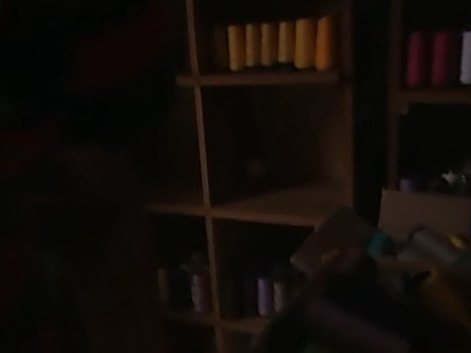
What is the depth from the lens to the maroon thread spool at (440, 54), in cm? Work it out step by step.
Edges: (442, 30), (438, 86)
True size across the line of sight ≈ 10.3 cm
Apparent size = √((442 - 438)² + (86 - 30)²) = 56 px
Focal length ≈ 500 px
Depth = focal length · true size / apparent size = 500 · 10.3 / 56 = 92.0 cm
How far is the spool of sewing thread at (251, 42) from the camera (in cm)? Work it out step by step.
Edges: (251, 23), (251, 66)
True size across the line of sight ≈ 9.7 cm
Apparent size = 66 - 23 = 43 px
Depth = focal length · true size / apparent size = 500 · 9.7 / 43 = 112.8 cm
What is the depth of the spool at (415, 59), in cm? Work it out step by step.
Edges: (416, 31), (413, 87)
True size across the line of sight ≈ 10.6 cm
Apparent size = √((416 - 413)² + (87 - 31)²) = 56 px
Depth = focal length · true size / apparent size = 500 · 10.6 / 56 = 94.6 cm
